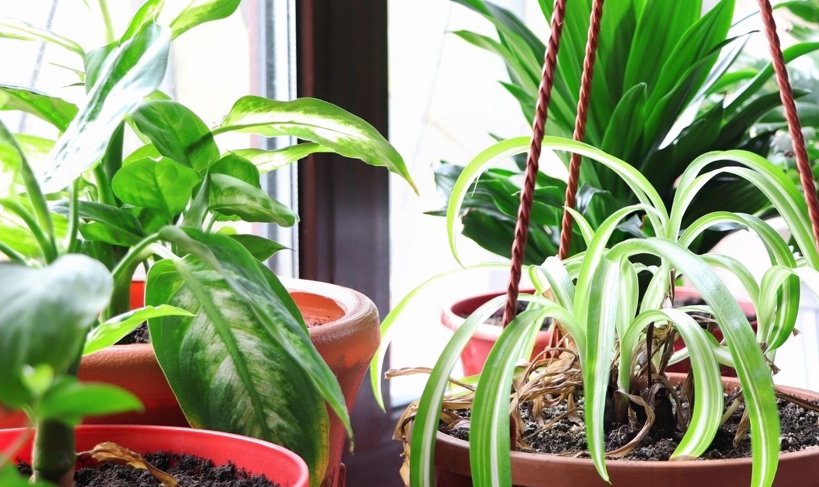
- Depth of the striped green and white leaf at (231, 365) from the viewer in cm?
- The depth is 61.4 centimetres.
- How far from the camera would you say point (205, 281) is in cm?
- The camera is 61.2 centimetres from point (205, 281).
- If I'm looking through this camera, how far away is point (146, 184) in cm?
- I'd estimate 63.0 centimetres.
